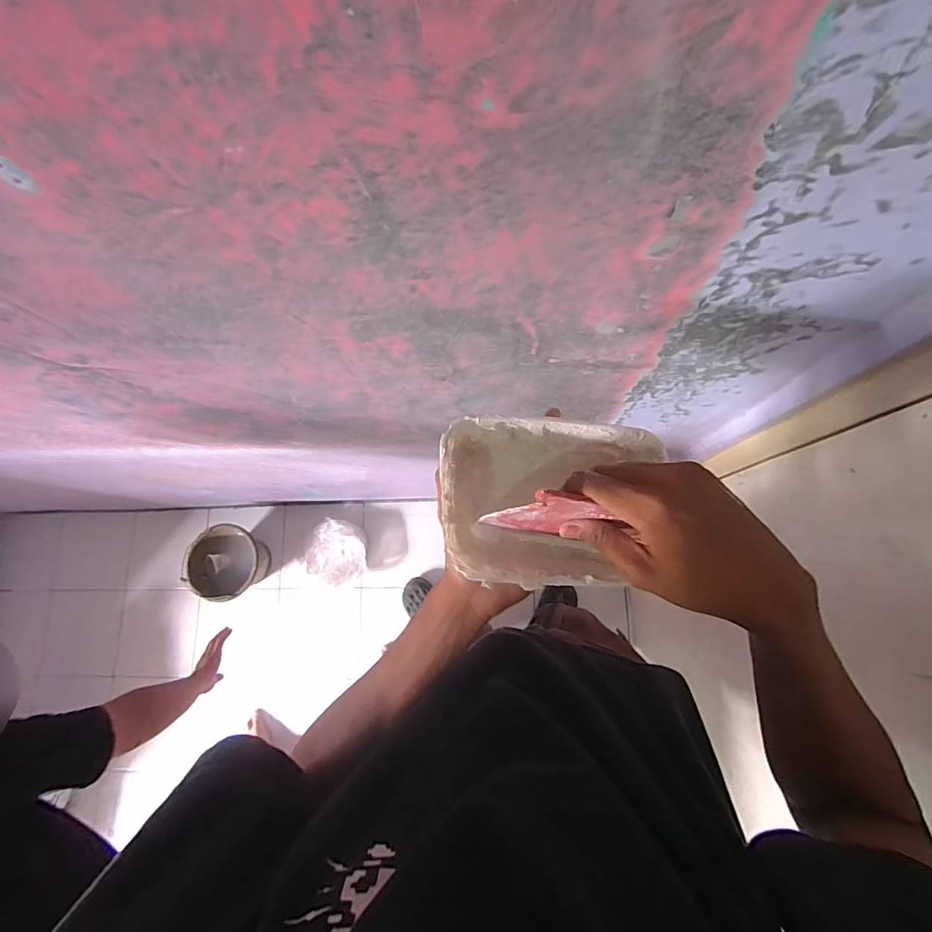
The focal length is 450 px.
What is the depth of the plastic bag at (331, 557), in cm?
155.2
